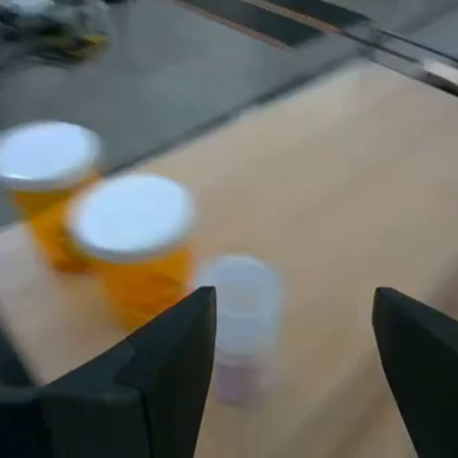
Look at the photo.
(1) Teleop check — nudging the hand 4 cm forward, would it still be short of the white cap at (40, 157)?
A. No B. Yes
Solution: B. Yes
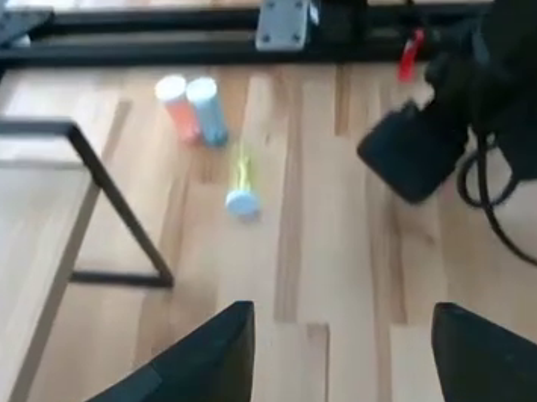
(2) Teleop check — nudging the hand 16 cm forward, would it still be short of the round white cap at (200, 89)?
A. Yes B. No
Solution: A. Yes
